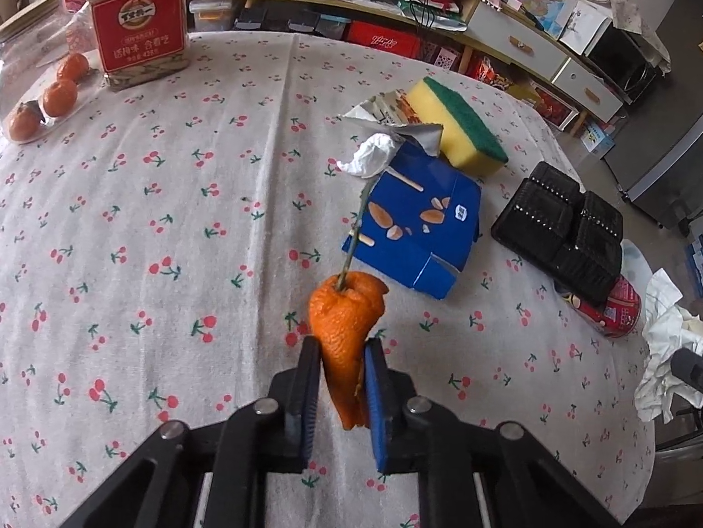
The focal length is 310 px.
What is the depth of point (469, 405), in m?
0.15
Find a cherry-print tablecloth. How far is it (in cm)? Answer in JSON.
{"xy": [152, 255], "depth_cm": 14.4}
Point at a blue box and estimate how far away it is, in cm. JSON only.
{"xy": [414, 221], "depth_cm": 17.4}
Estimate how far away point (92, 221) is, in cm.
14.2
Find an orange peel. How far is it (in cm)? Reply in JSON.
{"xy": [345, 322], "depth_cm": 11.5}
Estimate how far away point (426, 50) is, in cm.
96.2
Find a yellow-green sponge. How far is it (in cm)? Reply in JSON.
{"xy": [458, 120], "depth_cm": 19.8}
